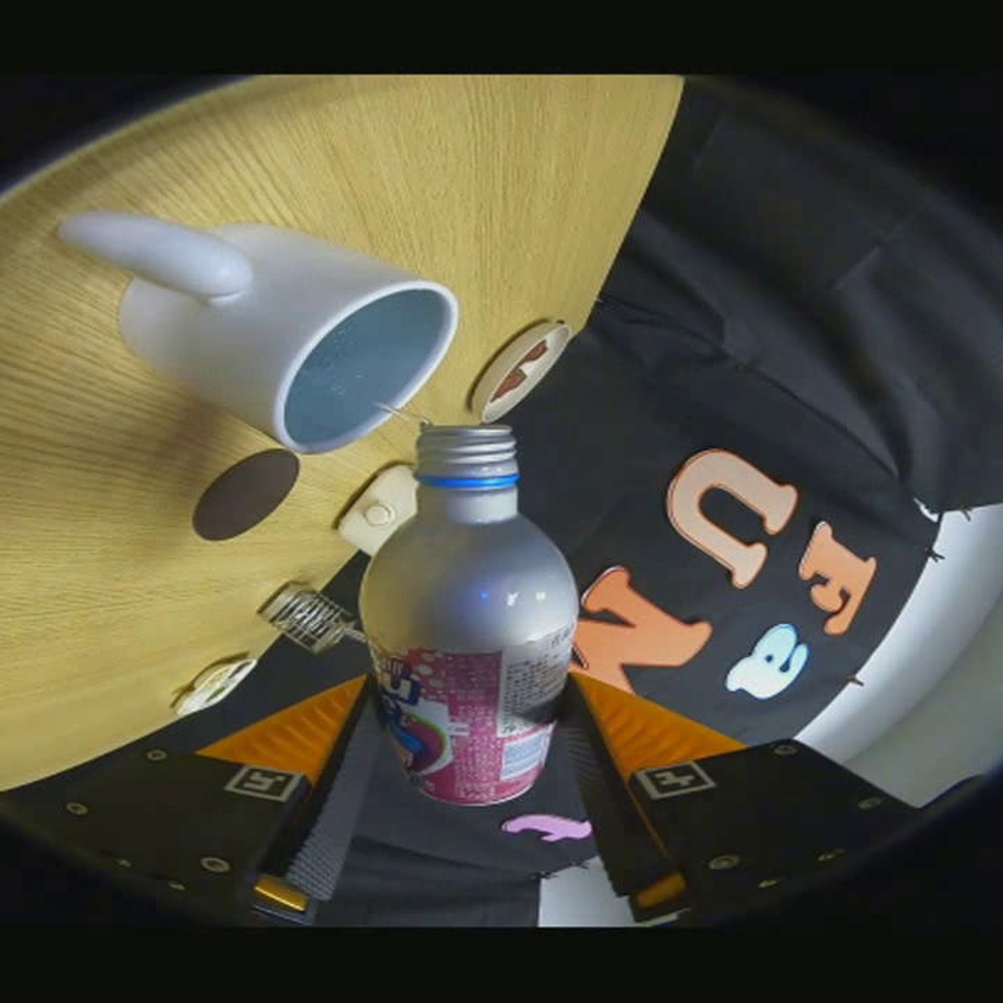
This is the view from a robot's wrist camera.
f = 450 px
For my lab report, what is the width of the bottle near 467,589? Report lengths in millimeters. 59
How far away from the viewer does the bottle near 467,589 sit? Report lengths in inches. 4.2
